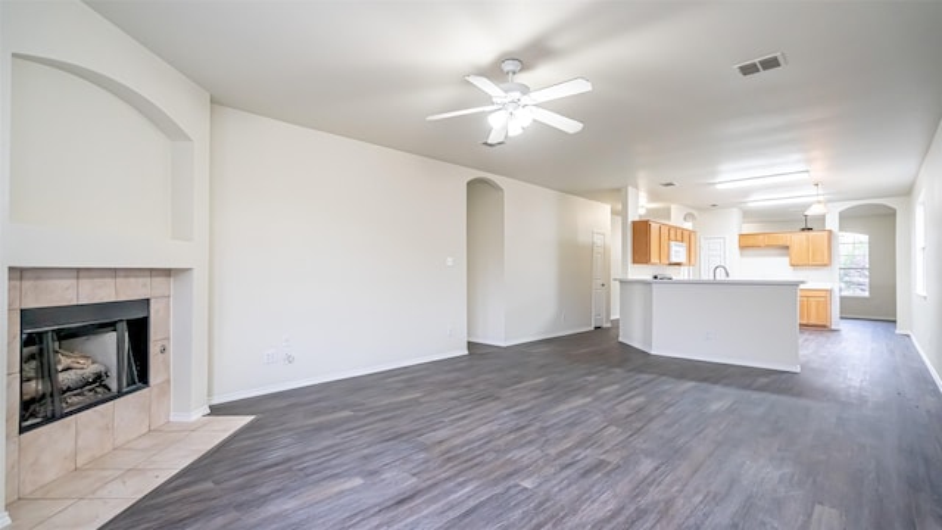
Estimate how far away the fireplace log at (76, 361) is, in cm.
273.0
